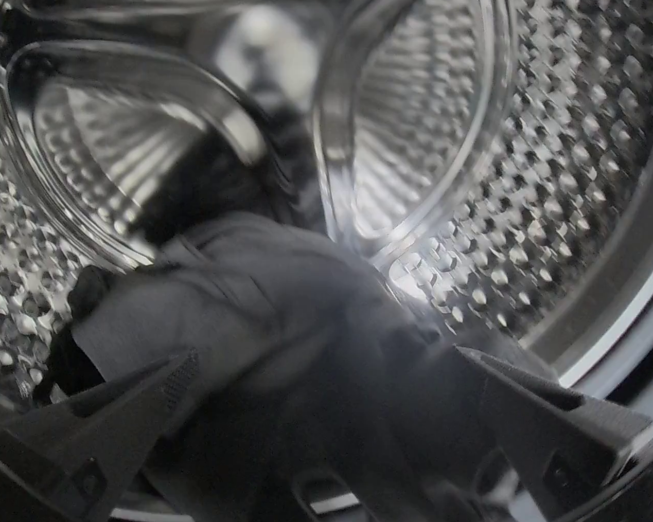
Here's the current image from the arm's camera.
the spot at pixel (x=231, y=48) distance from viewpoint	5.7 in.
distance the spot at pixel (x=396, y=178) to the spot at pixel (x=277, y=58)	7.2 in.
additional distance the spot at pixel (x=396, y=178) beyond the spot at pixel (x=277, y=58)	5.2 in.
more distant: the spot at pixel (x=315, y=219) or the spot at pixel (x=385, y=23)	The spot at pixel (x=315, y=219).
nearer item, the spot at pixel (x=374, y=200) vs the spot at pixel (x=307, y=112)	The spot at pixel (x=307, y=112).
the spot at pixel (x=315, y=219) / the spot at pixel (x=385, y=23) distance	7.2 in.
